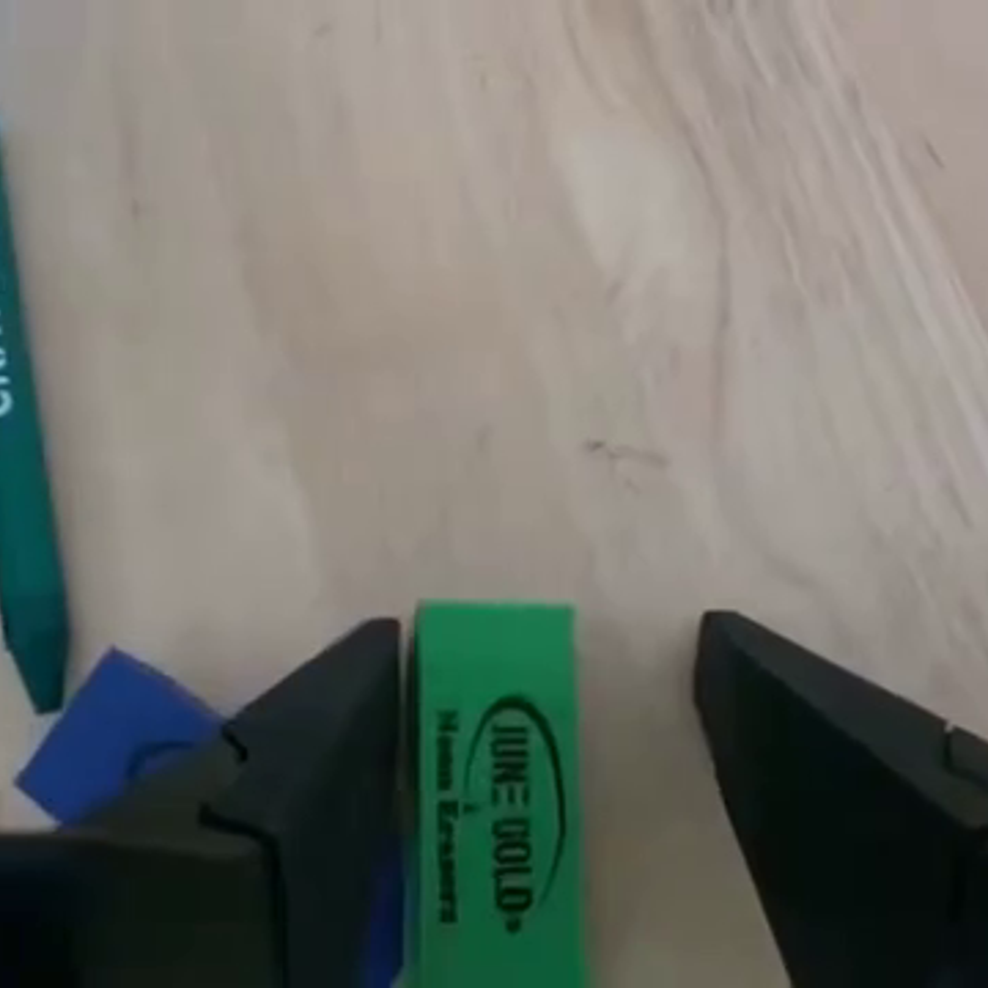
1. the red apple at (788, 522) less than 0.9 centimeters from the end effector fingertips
Not found
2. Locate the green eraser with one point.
(492, 783)
